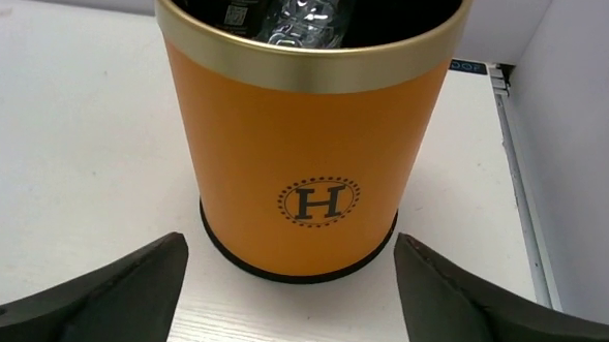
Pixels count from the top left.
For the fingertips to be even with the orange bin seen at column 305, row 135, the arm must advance 11 cm.
